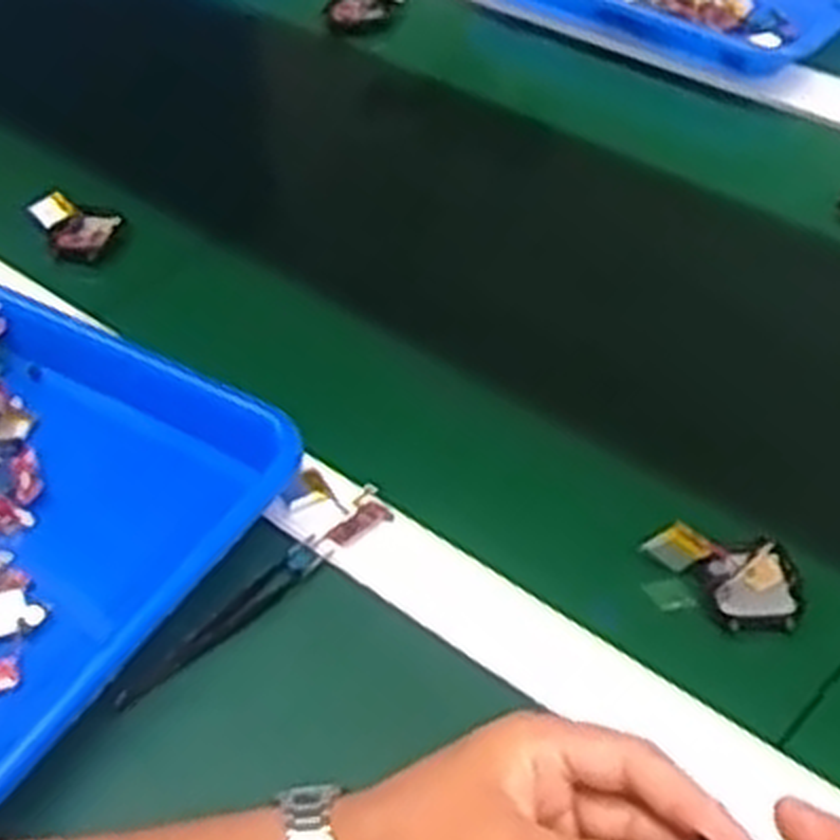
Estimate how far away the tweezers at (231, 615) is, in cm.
58.8
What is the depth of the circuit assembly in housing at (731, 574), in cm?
57.5
